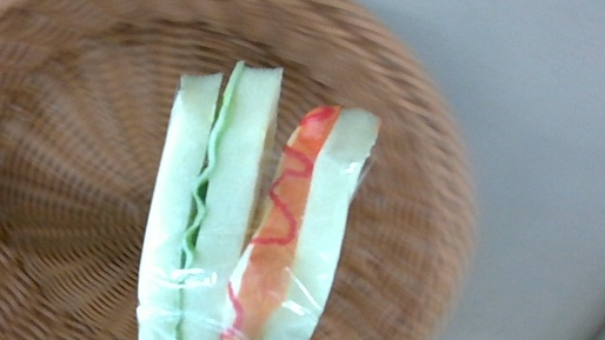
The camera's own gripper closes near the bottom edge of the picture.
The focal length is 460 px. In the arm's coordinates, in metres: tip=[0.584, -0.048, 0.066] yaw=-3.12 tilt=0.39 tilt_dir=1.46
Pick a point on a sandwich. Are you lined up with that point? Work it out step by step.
Sandwich: at (233, 211)
Going straight down, the gripper lands at: (238, 243)
Offset right in the picture ≈ 0.008 m
Offset up in the picture ≈ 0.073 m
Picture right, in the arm's axes = (cos(yaw), sin(yaw)) = (cos(-3.12), sin(-3.12)) = (-1.000, -0.022)
Picture up, in the arm's axes = (-sin(yaw), cos(yaw)) = (0.022, -1.000)
Move = offset right × picture right + offset up × picture up = 0.008 × (-1.000, -0.022) + 0.073 × (0.022, -1.000) = (-0.006, -0.073) m
Goal = tip + move = (0.584, -0.048) + (-0.006, -0.073) = (0.578, -0.121) m
Distance to move = √((-0.006)² + (-0.073)²) = 0.073 m
Lined up (within 0.02 m)? 0.073 ≥ 0.02, so no
